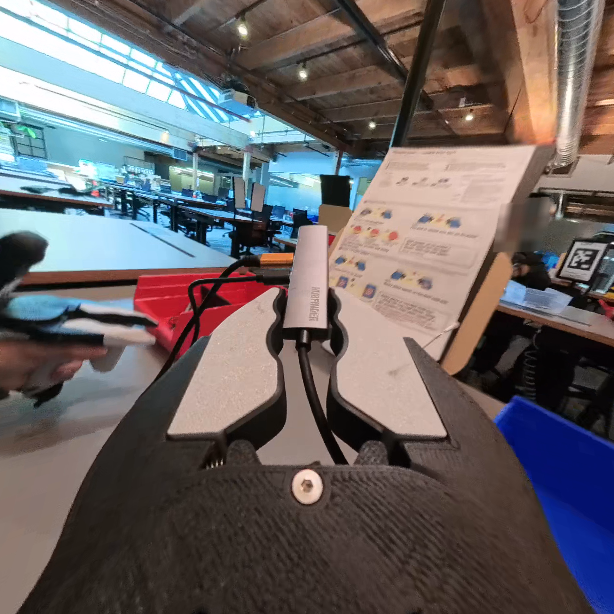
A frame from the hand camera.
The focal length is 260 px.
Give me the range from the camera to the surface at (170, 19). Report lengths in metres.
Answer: 3.78
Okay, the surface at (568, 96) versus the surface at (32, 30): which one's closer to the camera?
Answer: surface at (568, 96)
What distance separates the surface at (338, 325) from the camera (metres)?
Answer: 0.10
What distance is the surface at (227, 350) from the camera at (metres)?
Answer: 0.09
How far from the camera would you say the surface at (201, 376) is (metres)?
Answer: 0.08
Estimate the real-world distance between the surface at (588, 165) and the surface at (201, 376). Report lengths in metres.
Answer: 7.81
